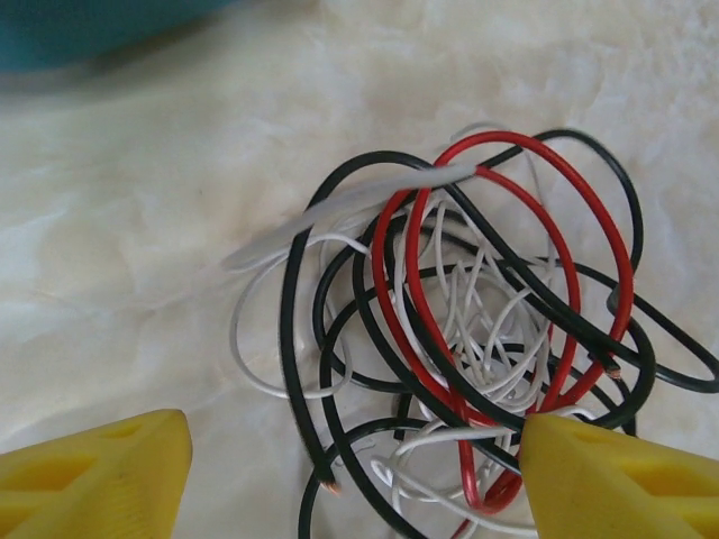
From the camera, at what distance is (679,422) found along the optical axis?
0.613ft

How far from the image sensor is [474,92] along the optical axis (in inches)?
7.22

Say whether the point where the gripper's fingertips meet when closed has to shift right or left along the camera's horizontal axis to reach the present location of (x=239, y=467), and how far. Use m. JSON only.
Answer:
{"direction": "left", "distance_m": 0.031}

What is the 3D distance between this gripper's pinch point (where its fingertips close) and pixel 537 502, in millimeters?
38

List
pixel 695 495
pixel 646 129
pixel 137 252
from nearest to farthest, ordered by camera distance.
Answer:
pixel 695 495
pixel 137 252
pixel 646 129

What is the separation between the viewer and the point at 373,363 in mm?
140

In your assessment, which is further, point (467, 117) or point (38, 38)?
point (467, 117)

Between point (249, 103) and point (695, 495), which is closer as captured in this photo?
point (695, 495)

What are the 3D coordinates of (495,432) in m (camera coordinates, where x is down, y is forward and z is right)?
(0.034, 0.093, 0.030)

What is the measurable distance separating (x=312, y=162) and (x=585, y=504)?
0.389 ft

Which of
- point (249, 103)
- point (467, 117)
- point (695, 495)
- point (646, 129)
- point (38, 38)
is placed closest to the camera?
point (695, 495)

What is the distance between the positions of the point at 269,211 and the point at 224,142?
2.6cm

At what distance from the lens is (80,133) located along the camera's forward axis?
0.399 ft

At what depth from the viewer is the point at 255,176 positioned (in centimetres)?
13.9

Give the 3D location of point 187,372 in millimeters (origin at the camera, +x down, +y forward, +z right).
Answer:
(27, 119, -45)

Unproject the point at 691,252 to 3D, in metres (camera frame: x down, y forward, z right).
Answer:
(-0.010, 0.217, 0.168)

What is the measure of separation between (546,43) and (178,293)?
0.202m

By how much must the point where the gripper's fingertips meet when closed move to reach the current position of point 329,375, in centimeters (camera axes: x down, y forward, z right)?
(-0.6, 3.0, -0.7)

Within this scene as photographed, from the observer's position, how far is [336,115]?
0.508ft

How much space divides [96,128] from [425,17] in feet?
0.442

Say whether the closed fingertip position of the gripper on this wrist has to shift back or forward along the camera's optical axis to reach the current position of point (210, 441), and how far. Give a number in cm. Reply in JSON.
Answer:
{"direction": "forward", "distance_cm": 2.4}

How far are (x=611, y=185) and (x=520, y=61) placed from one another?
0.071m

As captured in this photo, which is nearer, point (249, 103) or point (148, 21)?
point (148, 21)

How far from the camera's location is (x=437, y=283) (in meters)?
0.155

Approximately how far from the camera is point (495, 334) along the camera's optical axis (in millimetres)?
141

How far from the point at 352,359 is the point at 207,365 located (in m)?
0.043

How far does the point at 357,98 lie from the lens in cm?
16.0
